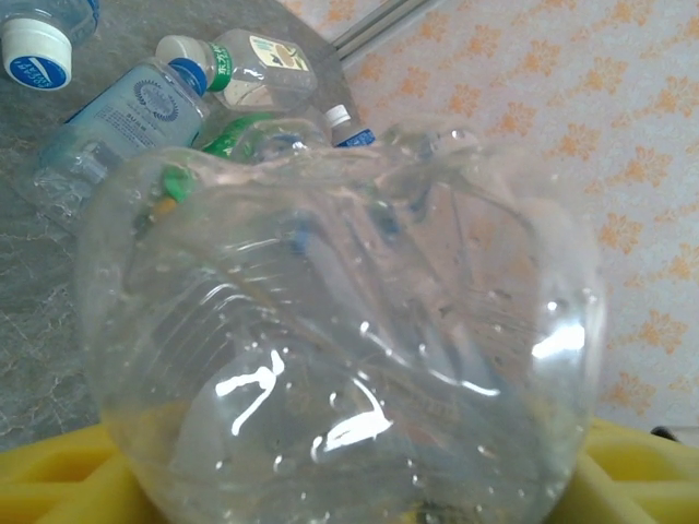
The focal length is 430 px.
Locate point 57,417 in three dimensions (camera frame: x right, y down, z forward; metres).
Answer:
(-0.141, 0.076, 0.209)

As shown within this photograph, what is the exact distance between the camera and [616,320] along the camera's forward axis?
1.924 feet

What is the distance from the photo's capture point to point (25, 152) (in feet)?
0.790

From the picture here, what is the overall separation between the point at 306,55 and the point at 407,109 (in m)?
0.208

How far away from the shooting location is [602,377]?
1.946ft

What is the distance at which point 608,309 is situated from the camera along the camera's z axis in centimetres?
59.2

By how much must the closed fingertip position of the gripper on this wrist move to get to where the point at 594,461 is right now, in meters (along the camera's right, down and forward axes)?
(0.040, -0.002, -0.024)

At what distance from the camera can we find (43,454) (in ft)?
0.227

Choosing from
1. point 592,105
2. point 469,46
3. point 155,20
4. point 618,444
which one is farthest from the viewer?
point 469,46

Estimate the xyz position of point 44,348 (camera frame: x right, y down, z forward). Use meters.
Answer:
(-0.151, 0.043, 0.215)

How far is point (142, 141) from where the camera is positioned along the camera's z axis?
0.239 m

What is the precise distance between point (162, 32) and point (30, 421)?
329mm

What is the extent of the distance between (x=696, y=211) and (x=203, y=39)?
2.039 feet

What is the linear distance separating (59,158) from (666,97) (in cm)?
68.5

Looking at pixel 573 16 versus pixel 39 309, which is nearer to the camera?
pixel 39 309

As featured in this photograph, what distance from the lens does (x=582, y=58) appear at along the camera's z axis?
2.001ft

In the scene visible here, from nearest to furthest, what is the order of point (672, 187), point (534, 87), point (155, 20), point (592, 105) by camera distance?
point (155, 20), point (672, 187), point (592, 105), point (534, 87)

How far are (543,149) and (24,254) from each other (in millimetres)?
644

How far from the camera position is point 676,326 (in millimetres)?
554

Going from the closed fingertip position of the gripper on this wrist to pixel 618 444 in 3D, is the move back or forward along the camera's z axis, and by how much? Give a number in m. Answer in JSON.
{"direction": "back", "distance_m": 0.024}

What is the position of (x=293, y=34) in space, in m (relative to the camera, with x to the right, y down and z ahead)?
(-0.073, -0.328, 0.613)

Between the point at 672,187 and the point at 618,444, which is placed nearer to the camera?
the point at 618,444

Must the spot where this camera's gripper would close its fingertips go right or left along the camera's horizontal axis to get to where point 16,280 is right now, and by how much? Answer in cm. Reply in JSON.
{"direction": "left", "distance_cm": 16.7}

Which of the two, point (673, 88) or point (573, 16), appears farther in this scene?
point (573, 16)

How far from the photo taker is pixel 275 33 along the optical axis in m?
0.568

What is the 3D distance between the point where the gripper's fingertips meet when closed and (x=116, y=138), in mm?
207

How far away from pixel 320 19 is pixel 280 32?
0.178m
